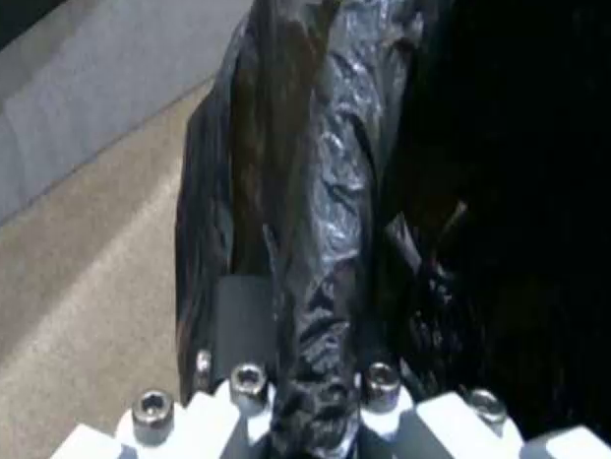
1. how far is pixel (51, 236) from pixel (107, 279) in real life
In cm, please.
Approx. 8.1 centimetres
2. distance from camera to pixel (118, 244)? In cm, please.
Approx. 52.0 centimetres
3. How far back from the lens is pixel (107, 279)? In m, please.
Approx. 0.496 metres
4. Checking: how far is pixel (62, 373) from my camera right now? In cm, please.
Approx. 43.7 centimetres
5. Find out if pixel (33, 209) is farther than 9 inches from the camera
Yes
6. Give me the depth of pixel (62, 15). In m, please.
Approx. 0.447 metres
